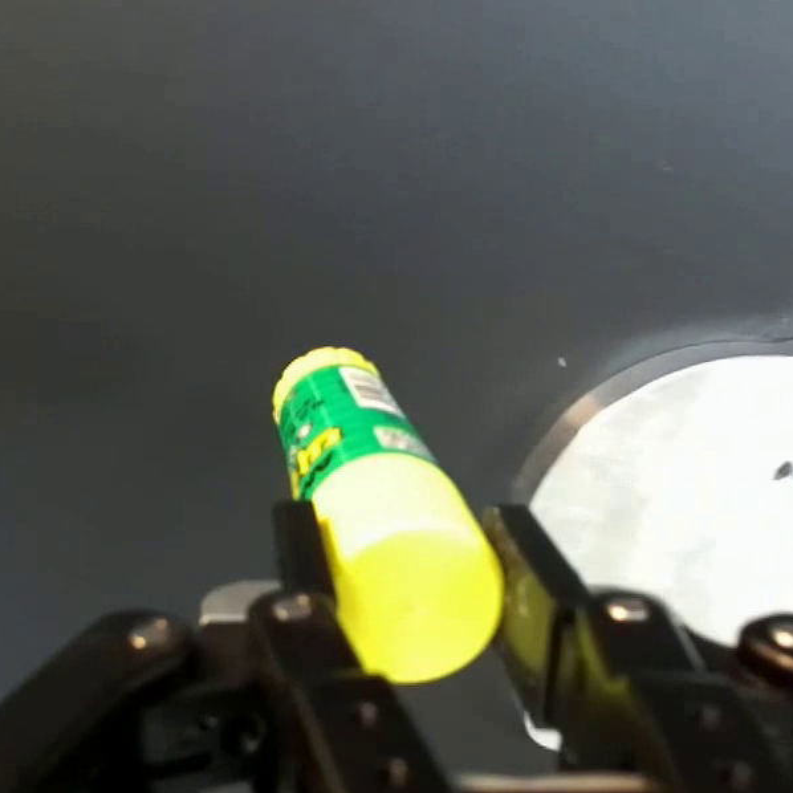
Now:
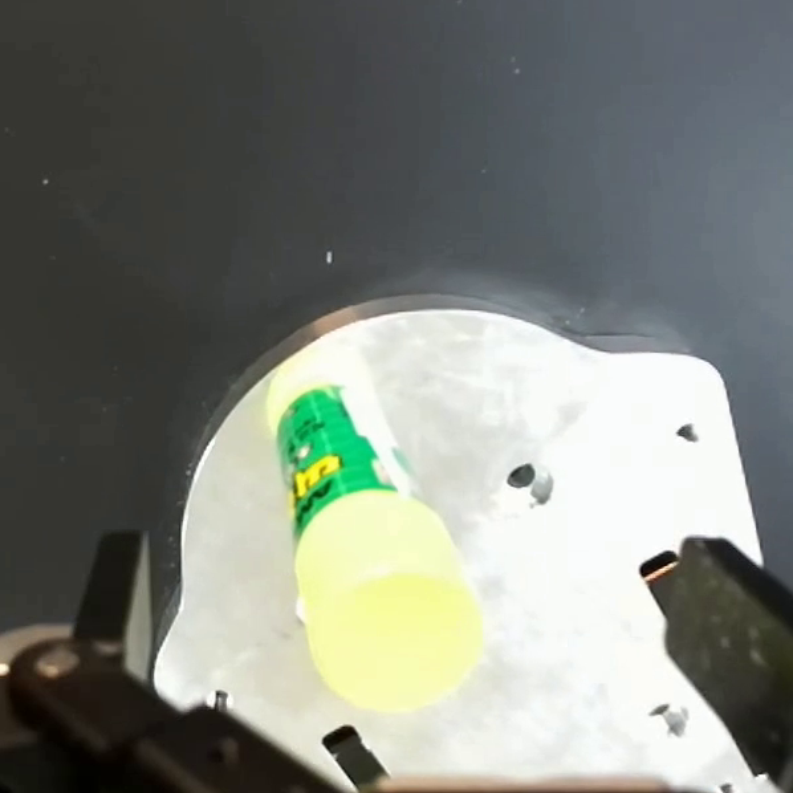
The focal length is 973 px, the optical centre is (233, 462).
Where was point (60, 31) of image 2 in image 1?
[302, 283]
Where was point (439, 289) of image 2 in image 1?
[655, 350]
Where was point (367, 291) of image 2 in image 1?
[596, 376]
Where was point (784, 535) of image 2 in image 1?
out of view
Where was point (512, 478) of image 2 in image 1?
[776, 475]
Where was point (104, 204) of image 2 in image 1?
hidden
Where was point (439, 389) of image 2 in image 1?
[689, 431]
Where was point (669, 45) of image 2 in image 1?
[781, 99]
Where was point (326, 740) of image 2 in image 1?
hidden
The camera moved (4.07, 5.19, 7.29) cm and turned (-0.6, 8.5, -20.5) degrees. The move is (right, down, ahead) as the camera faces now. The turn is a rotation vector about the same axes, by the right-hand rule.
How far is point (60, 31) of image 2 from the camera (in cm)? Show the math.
Same point in image 1: (302, 283)
Lens distortion: small
With the camera's turn undone = (302, 283) rotated by (0.6, -8.5, 20.5) degrees = (221, 283)
Parallax in y = 283 − 31 = 252 px
Pixels from centre = 283 − 462 = -179 px
Depth = (focal length × move down − pixels from centre × move ahead) ÷ parallax = (973 × 5.19 − (-179) × 7.29) ÷ 252 = (5049.87 − (-1304.91)) ÷ 252 = 6354.78 ÷ 252 = 25.2 cm
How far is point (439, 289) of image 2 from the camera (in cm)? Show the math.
Same point in image 1: (655, 350)
Lens distortion: small
With the camera's turn undone = (655, 350) rotated by (0.6, -8.5, 20.5) degrees = (509, 468)
Parallax in y = 468 − 289 = 179 px
Pixels from centre = 468 − 462 = 6 px
Depth = (focal length × move down − pixels from centre × move ahead) ÷ parallax = (973 × 5.19 − 6 × 7.29) ÷ 179 = (5049.87 − 43.74) ÷ 179 = 5006.13 ÷ 179 = 28.0 cm
